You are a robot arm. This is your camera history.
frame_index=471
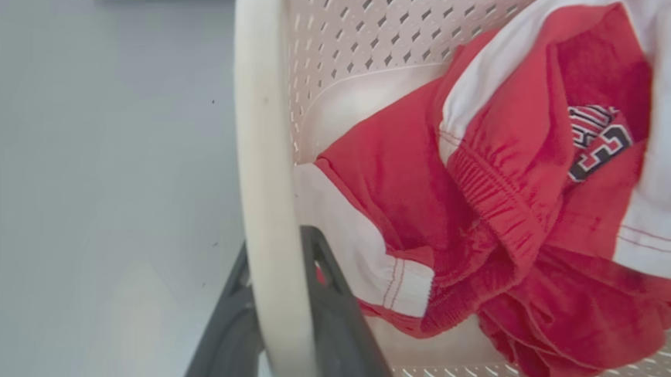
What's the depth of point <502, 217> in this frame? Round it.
I'd estimate 0.16 m.
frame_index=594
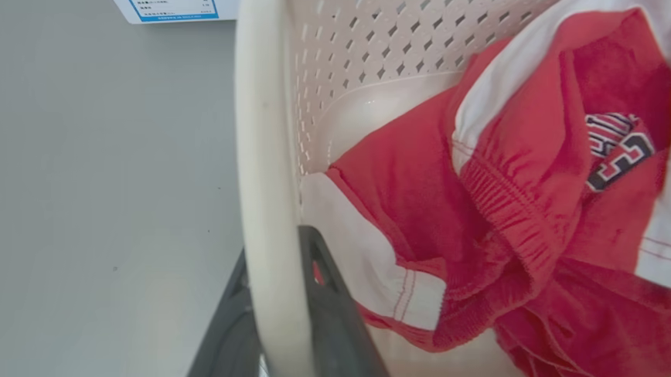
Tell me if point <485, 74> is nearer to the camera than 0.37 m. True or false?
true
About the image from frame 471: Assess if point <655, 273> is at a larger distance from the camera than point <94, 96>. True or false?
false
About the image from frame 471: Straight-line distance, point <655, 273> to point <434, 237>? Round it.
Close to 0.09 m.
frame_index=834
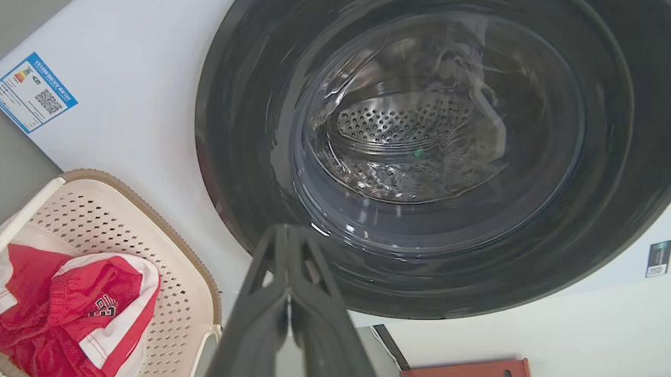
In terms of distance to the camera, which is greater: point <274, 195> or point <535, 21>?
The more distant is point <274, 195>.
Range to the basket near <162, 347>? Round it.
0.51 m.
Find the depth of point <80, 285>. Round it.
About 0.40 m from the camera.
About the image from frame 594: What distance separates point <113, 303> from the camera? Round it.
About 0.22 m.
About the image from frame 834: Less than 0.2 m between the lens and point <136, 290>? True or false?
false
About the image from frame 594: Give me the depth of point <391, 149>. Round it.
It's about 0.20 m away.
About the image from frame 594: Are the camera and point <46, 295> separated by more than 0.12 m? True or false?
true
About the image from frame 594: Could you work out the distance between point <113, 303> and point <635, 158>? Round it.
It comes to 0.28 m.
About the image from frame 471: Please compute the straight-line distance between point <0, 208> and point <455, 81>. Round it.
approx 0.28 m
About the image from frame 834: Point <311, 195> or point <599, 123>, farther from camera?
Point <311, 195> is further.
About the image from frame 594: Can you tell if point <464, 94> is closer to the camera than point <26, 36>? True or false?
true
